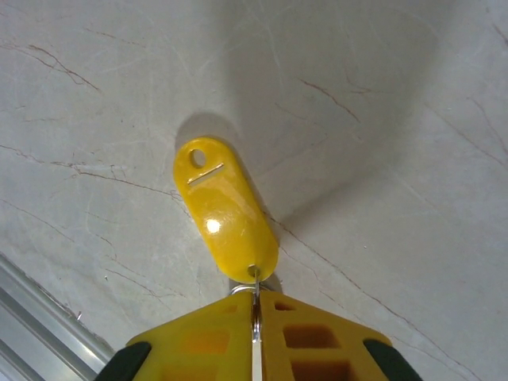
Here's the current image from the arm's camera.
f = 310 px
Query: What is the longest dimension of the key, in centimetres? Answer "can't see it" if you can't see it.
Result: 4.3 centimetres
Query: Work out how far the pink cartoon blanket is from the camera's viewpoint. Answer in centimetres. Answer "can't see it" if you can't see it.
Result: can't see it
